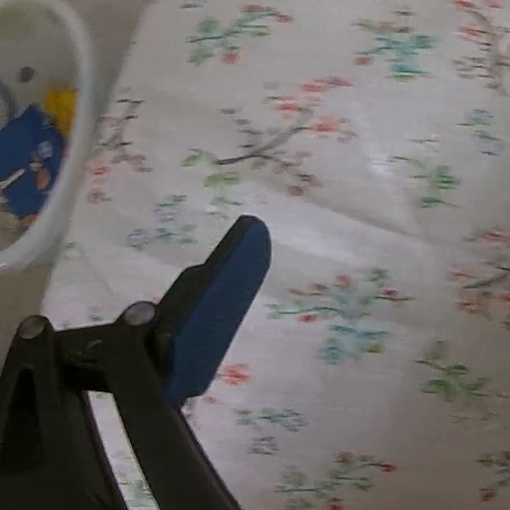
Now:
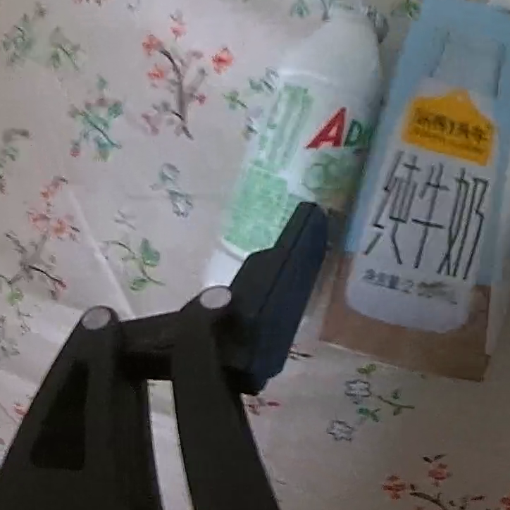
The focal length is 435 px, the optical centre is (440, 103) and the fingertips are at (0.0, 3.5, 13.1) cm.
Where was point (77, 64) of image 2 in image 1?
out of view
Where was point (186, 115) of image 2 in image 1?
[502, 77]
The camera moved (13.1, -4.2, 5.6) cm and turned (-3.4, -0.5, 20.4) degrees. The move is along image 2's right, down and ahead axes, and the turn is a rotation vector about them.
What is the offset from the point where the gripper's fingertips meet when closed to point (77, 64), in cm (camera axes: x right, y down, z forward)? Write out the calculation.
In image 1: out of view, so can't triangulate
Depth ~ 16.7 cm
Right of the camera ~ -18.9 cm
Down from the camera ~ -2.1 cm
Offset = (right, down, depth) - fingertips = (-18.9, -2.1, 16.7) - (0.0, 3.5, 13.1) = (-18.9, -5.6, 3.6) cm
Would the fingertips close on that exact spot? no
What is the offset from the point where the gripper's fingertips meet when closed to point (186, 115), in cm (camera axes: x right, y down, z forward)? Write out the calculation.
In image 1: (502, 77)
Lens distortion: too large to triangulate
Depth ~ 16.2 cm
Right of the camera ~ -10.8 cm
Down from the camera ~ 0.5 cm
Offset = (right, down, depth) - fingertips = (-10.8, 0.5, 16.2) - (0.0, 3.5, 13.1) = (-10.8, -3.0, 3.1) cm
Would the fingertips close on that exact spot? no
